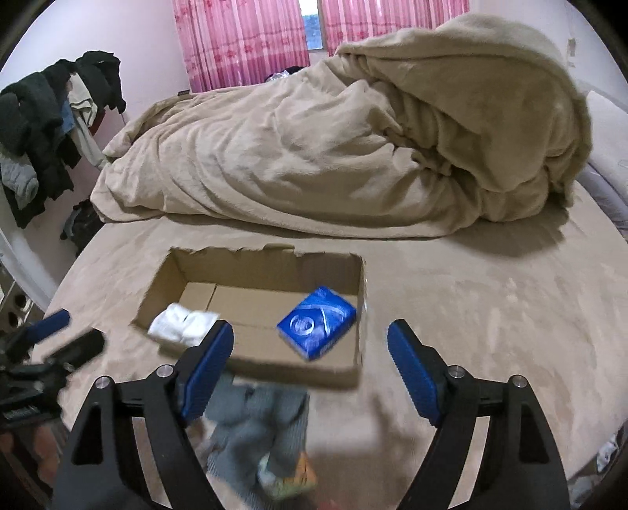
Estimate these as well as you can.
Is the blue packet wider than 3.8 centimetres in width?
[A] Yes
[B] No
A
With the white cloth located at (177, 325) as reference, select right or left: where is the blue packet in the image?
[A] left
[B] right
B
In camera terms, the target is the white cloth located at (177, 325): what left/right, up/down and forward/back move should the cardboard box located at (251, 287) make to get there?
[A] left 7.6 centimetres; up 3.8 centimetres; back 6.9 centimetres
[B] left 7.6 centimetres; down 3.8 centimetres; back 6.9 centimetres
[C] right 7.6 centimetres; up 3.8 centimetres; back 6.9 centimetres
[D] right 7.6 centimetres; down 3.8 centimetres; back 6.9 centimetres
B
